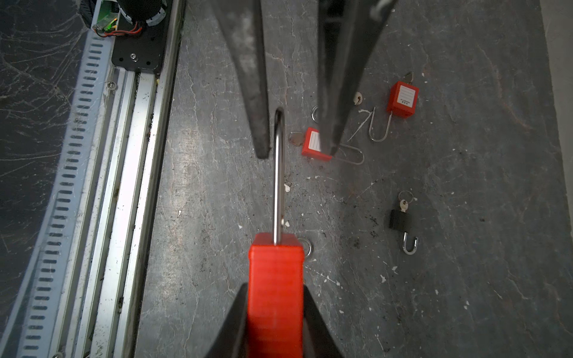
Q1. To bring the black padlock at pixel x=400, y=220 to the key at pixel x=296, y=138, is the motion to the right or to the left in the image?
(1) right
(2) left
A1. (2) left

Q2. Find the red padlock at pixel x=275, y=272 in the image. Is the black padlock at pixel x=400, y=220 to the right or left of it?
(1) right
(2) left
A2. (1) right

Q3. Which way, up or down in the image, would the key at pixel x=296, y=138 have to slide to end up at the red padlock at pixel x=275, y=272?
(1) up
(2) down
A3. (2) down

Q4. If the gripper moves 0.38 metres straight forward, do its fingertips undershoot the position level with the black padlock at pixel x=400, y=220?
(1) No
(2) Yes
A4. (1) No

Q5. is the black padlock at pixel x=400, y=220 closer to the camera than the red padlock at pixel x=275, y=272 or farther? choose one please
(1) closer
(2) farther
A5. (2) farther

